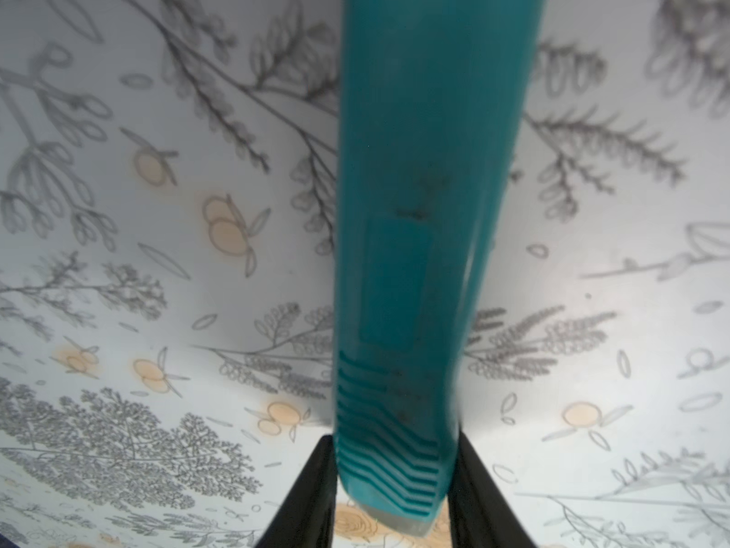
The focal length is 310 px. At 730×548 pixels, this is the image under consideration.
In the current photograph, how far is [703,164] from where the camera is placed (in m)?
0.046

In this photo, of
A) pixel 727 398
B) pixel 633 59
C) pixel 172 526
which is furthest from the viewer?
pixel 172 526

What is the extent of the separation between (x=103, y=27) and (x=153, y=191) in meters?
0.028

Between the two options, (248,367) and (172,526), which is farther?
(172,526)

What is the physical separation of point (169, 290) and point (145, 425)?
0.075 metres

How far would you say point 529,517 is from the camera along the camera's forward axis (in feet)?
0.347

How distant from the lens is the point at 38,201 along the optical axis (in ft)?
0.274

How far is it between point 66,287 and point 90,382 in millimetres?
45

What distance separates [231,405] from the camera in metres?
0.110

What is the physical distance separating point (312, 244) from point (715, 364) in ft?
0.306

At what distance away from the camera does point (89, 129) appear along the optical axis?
0.229 feet

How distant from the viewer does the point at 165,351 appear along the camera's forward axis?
10.3 cm

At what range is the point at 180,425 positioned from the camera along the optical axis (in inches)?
4.89

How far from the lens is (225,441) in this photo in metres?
0.124

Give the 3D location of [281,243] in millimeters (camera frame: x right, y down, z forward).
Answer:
(-19, -7, 73)

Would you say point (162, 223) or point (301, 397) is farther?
point (301, 397)

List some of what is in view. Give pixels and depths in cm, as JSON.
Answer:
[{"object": "counter", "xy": [134, 285], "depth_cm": 9.1}]

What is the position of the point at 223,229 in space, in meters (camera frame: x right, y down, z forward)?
(-0.033, -0.010, 0.075)
